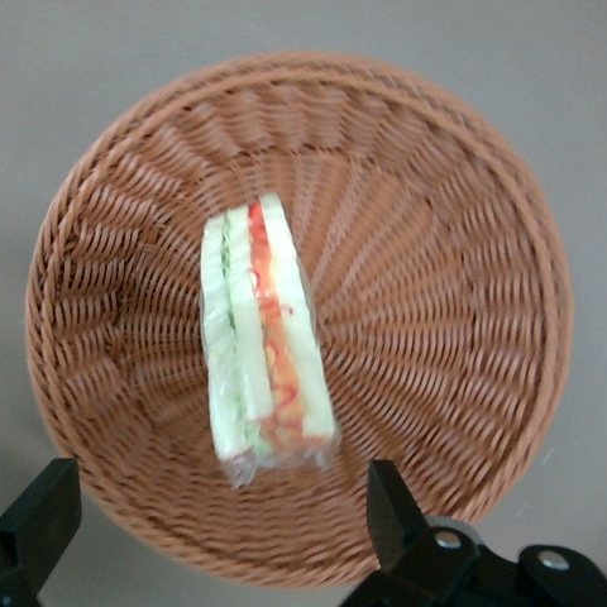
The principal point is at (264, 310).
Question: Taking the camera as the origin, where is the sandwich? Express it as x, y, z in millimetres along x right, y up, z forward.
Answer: (0, -14, 214)

